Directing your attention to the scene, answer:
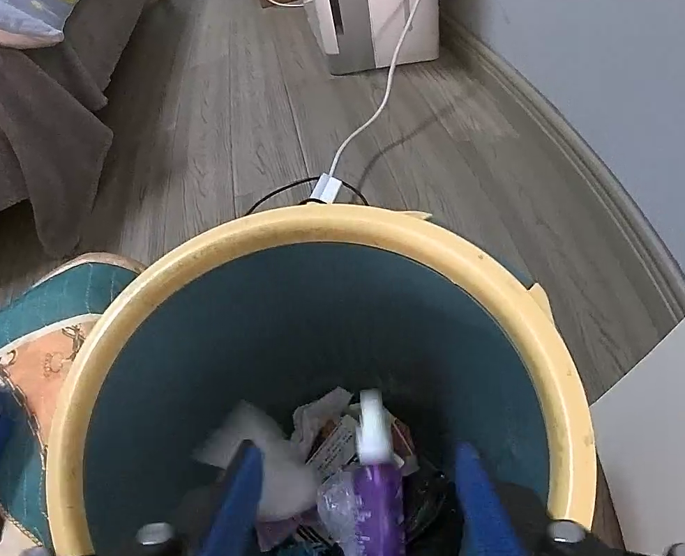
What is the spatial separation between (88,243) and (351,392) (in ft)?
1.842

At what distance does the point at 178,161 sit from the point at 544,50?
2.103 feet

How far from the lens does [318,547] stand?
12.23 inches

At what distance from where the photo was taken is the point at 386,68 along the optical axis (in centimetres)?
82.5

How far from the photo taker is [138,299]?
217 millimetres

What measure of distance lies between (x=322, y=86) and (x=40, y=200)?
56.5 centimetres

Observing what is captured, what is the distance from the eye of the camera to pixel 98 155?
70.2 centimetres

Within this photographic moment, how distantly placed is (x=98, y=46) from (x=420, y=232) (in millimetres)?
1043

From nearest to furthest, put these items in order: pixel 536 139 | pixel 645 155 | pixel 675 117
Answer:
1. pixel 675 117
2. pixel 645 155
3. pixel 536 139

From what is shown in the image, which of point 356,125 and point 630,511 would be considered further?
point 356,125

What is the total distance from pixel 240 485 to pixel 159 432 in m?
0.176

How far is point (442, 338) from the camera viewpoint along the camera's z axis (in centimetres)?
24.2

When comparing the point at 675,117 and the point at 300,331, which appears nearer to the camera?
the point at 300,331

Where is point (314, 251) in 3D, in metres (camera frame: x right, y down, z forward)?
(-0.015, -0.014, 0.234)

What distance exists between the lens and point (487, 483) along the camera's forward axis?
0.286 feet

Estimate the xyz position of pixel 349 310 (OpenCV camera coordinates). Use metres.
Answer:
(0.004, 0.020, 0.266)

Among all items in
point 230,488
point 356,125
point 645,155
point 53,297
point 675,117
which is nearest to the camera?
point 230,488

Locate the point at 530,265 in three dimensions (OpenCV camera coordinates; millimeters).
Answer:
(234, -22, 502)

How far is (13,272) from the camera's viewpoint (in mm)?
666

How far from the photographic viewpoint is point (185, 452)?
26.3 centimetres

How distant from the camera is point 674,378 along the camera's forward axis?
0.227 m

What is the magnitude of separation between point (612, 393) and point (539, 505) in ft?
1.028

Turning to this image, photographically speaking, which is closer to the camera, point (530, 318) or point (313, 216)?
point (530, 318)
